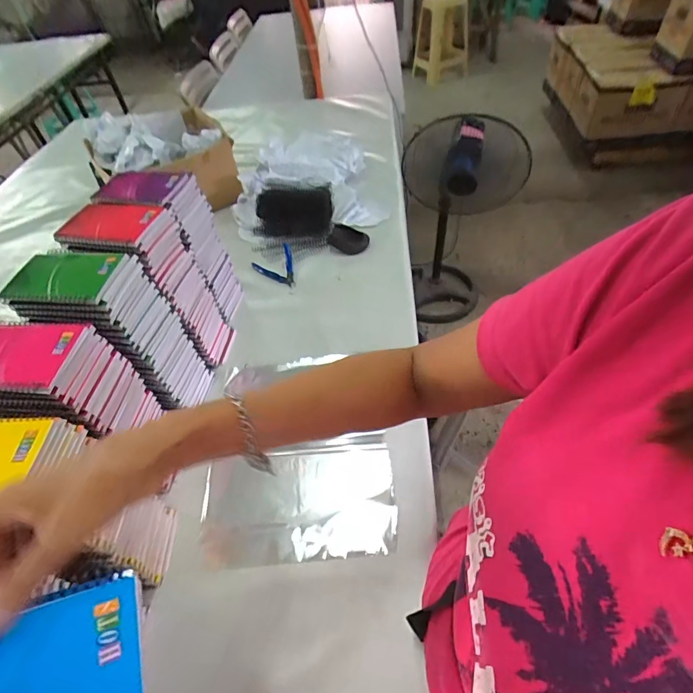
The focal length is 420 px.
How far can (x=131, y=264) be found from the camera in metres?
0.527

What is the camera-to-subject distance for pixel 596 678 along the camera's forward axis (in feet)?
0.630

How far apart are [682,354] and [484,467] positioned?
0.149 meters

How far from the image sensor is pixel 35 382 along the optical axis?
420 millimetres

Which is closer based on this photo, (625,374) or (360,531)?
(625,374)

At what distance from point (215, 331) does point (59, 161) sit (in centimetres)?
82.4

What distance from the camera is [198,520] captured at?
0.574m

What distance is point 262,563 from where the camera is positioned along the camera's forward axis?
0.527 metres

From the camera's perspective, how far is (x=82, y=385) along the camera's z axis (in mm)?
454

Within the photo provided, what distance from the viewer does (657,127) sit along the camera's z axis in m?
1.704

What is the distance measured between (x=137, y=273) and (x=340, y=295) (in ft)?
1.376

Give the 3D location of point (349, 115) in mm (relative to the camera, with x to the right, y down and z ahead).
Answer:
(11, -814, 1488)

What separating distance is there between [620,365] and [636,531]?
7.7 centimetres

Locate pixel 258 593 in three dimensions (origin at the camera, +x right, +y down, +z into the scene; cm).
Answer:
(-10.6, 29.8, 50.4)

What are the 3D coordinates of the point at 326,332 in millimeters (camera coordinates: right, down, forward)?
(-40, -29, 849)

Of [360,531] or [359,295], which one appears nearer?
[360,531]

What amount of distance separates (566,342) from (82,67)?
288.1cm

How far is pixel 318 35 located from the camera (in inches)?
52.20

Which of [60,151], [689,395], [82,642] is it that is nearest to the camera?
[689,395]

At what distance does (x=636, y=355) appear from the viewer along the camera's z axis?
0.201 m

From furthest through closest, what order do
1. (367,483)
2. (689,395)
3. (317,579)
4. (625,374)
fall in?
(367,483)
(317,579)
(625,374)
(689,395)

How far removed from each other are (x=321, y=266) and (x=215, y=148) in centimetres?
38.8
